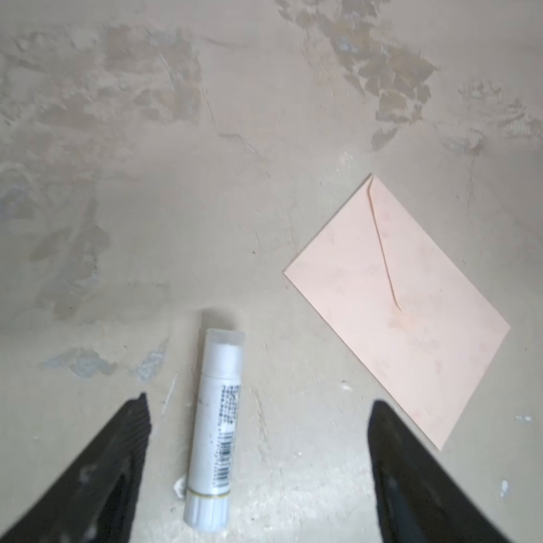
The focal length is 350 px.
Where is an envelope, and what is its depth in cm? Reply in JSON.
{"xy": [391, 294], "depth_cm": 26.8}
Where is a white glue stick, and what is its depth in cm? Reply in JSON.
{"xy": [211, 460], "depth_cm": 20.4}
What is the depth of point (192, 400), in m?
0.223
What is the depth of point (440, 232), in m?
0.294
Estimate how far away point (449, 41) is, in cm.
35.3
